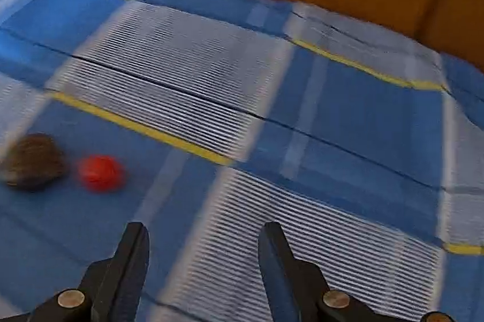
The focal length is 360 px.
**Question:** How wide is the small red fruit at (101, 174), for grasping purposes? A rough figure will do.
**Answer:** Maybe 3 cm.

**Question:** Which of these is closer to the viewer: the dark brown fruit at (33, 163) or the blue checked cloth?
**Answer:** Should be the dark brown fruit.

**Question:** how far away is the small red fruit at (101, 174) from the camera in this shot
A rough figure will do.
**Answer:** 23 cm.

